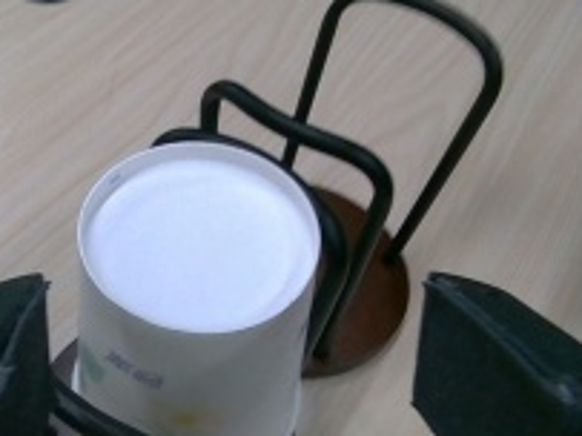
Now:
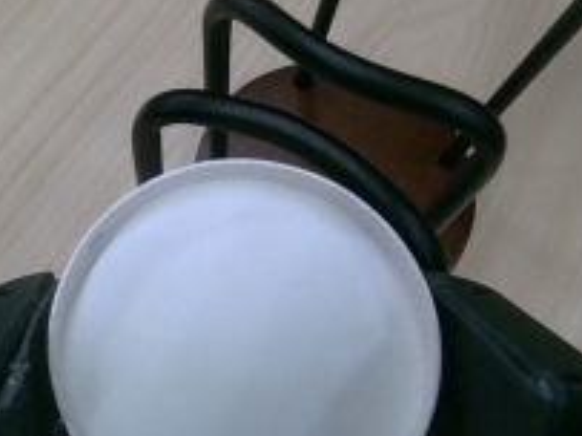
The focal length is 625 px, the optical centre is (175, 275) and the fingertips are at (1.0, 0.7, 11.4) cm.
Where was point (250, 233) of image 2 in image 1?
[218, 197]
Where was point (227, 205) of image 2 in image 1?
[202, 176]
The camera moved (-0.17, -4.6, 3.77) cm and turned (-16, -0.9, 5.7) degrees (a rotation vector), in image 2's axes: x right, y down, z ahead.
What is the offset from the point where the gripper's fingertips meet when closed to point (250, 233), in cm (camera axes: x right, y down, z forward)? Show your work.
In image 1: (218, 197)
Lens distortion: small
Corrected for the turn = (218, 197) rotated by (16, 0.9, -5.7) degrees = (214, 3)
Parallax in y = 3 - 233 = -230 px
Pixels from centre = 3 - 275 = -272 px
Depth = (focal length · move down - pixels from centre · move ahead) / parallax = (625 · (-4.6) - (-272) · 3.77) / (-230) = (-2875 - (-1025.44)) / (-230) = -1849.56 / (-230) = 8.0 cm
Right of the camera = (x - centre x) · depth / focal length = (250 - 175) · 8.0 / 625 = 1.0 cm
Down from the camera = (y - centre y) · depth / focal length = (233 - 275) · 8.0 / 625 = -0.5 cm
Offset = (right, down, depth) - fingertips = (1.0, -0.5, 8.0) - (1.0, 0.7, 11.4) = (0.0, -1.2, -3.4) cm
Between the fingers? no
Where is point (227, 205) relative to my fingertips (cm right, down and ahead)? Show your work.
In image 1: (202, 176)
Lens distortion: small
Corrected for the turn = (202, 176) rotated by (16, 0.9, -5.7) degrees = (195, -19)
Parallax in y = -19 - 205 = -224 px
Pixels from centre = -19 - 275 = -294 px
Depth = (focal length · move down - pixels from centre · move ahead) / parallax = (625 · (-4.6) - (-294) · 3.77) / (-224) = (-2875 - (-1108.38)) / (-224) = -1766.62 / (-224) = 7.9 cm
Right of the camera = (x - centre x) · depth / focal length = (227 - 175) · 7.9 / 625 = 0.7 cm
Down from the camera = (y - centre y) · depth / focal length = (205 - 275) · 7.9 / 625 = -0.9 cm
Offset = (right, down, depth) - fingertips = (0.7, -0.9, 7.9) - (1.0, 0.7, 11.4) = (-0.3, -1.6, -3.5) cm
Between the fingers? no
